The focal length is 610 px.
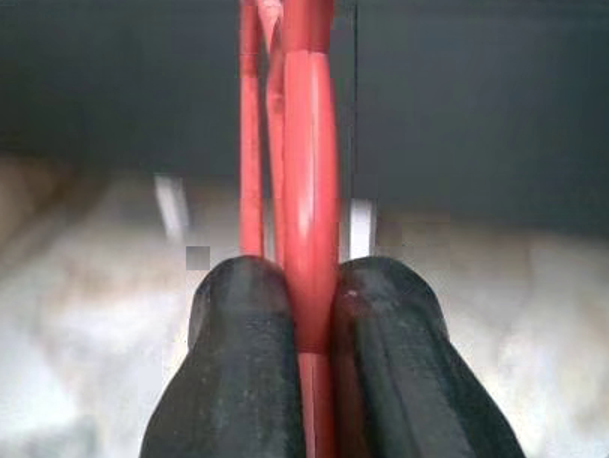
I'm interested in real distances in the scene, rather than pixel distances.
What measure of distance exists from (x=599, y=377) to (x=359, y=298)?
0.952 m

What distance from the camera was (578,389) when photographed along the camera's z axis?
89.5cm

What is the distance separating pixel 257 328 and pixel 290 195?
0.027m

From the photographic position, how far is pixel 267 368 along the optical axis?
64 millimetres

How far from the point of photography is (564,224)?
2.790ft

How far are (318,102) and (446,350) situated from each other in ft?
0.140

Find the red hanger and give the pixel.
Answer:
(306, 171)

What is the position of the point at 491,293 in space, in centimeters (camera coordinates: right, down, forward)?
(31.0, 10.8, 103.6)

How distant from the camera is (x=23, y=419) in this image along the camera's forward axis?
35.31 inches

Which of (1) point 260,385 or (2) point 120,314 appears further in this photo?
(2) point 120,314

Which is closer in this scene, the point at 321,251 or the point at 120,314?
the point at 321,251

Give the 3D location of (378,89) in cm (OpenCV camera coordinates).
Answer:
(9.6, -18.2, 80.7)

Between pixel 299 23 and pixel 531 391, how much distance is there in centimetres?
90.9

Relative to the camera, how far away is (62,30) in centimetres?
87.3

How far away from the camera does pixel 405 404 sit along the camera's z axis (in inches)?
2.47

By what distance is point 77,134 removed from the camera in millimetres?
989

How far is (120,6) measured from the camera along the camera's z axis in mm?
830

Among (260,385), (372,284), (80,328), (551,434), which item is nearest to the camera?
(260,385)
